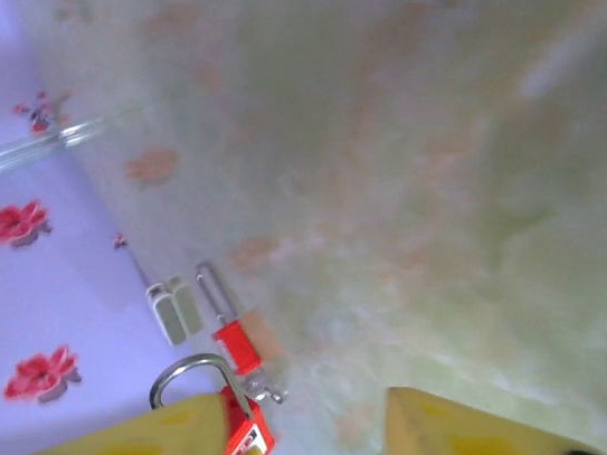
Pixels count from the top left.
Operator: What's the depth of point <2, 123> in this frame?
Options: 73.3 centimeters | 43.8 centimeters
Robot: 73.3 centimeters
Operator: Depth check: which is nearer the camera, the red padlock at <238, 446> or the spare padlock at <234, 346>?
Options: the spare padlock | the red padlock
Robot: the red padlock
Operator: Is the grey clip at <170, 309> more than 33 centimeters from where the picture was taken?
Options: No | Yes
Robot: Yes
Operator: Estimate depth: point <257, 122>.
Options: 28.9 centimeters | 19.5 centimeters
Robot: 19.5 centimeters
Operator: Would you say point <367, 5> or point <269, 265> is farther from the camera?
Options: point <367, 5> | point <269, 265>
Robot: point <269, 265>
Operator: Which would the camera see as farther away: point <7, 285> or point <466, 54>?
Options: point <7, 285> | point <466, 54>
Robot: point <7, 285>
